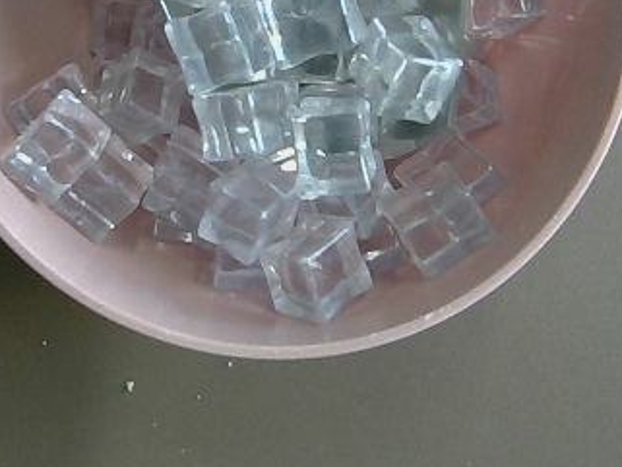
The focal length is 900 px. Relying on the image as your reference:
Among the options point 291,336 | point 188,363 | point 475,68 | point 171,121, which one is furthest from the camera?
point 188,363

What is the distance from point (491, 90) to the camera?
30.6 cm

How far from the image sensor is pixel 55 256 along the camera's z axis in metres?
0.244

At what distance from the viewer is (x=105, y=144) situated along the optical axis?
270 millimetres

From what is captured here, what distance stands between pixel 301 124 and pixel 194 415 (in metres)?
0.136

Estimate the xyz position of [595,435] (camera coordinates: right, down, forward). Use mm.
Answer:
(108, 76, 360)

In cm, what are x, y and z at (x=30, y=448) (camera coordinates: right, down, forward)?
(-10.4, 8.0, 33.1)

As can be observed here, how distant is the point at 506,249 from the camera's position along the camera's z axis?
0.258m

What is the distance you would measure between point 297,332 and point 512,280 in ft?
0.417

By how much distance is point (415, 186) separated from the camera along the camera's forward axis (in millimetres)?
274

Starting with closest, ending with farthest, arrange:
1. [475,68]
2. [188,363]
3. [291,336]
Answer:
1. [291,336]
2. [475,68]
3. [188,363]

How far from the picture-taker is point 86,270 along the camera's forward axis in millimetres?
252

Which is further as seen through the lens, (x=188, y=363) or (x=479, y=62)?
(x=188, y=363)

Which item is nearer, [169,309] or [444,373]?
[169,309]

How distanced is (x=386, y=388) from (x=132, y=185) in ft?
0.438

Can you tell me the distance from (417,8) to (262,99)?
0.053 m

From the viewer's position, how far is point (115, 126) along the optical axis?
0.275m

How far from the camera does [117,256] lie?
278 mm

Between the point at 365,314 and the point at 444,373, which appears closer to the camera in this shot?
the point at 365,314

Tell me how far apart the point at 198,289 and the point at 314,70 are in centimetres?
7.9

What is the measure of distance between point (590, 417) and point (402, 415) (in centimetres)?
7.2

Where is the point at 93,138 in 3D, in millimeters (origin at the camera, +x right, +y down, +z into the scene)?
(-66, -29, 265)

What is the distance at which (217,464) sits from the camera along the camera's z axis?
341mm
